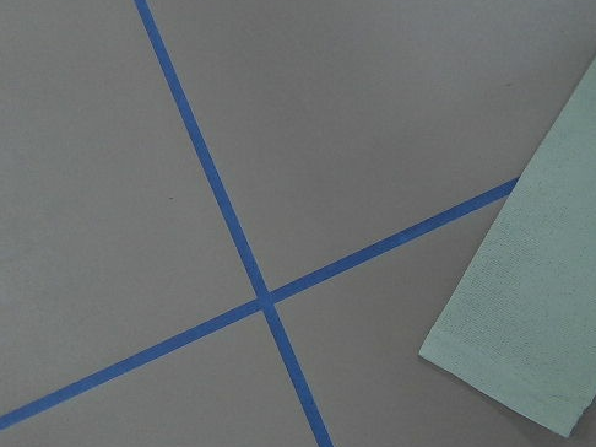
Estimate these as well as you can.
(1) I'm trying to figure out how much farther back the spot at 160,70 is than the spot at 167,362. Any idea? Roughly is fine.
Solution: approximately 70 millimetres
(2) is the spot at 86,204 further away than 960 millimetres from cam
Reply YES or NO.
Solution: NO
(3) Is the spot at 488,15 less than 800 millimetres out from the lens? Reply YES or NO.
Solution: YES
(4) Find the depth of the spot at 180,269. Roughly is fine.
Solution: approximately 469 millimetres
(5) At what distance from the camera does the spot at 199,313 appear? Roughly is fine.
Solution: approximately 457 millimetres
(6) How far does the spot at 180,279 lie from the point of view of this shot? Roughly is fine.
Solution: approximately 467 millimetres
